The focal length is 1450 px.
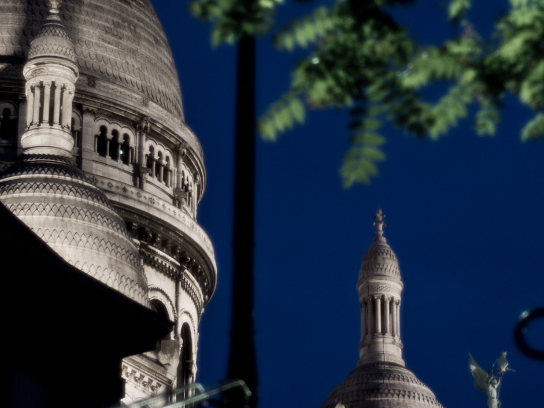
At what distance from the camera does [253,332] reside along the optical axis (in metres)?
9.31

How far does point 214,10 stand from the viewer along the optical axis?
9971 millimetres

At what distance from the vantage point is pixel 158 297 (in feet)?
217

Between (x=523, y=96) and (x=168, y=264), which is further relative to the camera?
(x=168, y=264)

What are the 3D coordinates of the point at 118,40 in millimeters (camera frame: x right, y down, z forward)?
(-7681, -8248, 74201)

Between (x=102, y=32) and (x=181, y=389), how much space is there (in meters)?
62.9

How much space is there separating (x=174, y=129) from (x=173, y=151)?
1153mm

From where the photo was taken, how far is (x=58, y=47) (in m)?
62.4

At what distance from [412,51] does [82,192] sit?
45166 mm

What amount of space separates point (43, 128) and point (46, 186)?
5709 mm

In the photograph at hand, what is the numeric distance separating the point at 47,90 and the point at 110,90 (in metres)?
9.46

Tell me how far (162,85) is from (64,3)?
6.35 metres

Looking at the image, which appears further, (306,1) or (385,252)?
(385,252)

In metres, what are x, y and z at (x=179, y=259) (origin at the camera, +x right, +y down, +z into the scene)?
(-4.36, 2.61, 69.18)

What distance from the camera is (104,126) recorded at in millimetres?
69922

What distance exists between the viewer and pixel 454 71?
10.4 metres

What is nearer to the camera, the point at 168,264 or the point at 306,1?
the point at 306,1

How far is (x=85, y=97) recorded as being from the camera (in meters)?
69.8

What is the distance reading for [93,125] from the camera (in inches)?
2737

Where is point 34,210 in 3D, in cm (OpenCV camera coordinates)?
(-853, 25, 5317)

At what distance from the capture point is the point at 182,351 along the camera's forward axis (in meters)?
67.3
